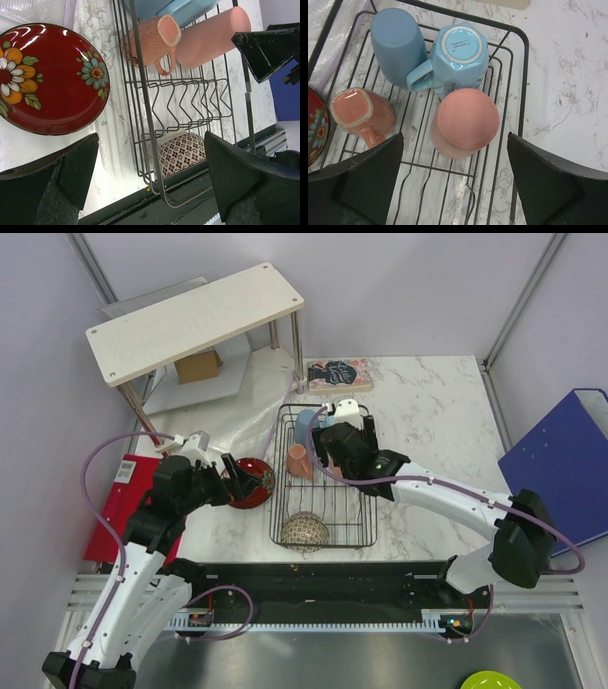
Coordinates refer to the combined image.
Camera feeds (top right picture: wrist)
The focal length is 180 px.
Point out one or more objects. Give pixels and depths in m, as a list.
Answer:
- tumbler [467, 119]: 0.171 m

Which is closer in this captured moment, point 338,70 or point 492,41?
point 338,70

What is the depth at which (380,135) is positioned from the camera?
246mm

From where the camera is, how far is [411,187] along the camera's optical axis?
0.973 ft

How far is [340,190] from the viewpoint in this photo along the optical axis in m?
0.069

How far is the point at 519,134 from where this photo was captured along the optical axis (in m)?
0.219

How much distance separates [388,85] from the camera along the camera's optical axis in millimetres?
324

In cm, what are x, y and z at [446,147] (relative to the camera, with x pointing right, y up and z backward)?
(-1.1, -3.7, -19.8)

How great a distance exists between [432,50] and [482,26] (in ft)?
0.663

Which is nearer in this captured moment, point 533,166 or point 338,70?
point 533,166

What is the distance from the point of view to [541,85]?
35.9 cm

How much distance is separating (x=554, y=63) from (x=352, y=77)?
0.387 metres

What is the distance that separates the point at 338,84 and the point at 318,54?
0.113 metres

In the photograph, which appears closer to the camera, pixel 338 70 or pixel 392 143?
pixel 392 143

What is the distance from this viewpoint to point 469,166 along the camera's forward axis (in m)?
0.314

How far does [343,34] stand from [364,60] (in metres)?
0.051

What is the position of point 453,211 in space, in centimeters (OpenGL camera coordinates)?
(-0.7, -16.0, -29.7)

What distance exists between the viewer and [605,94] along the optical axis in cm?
37.3
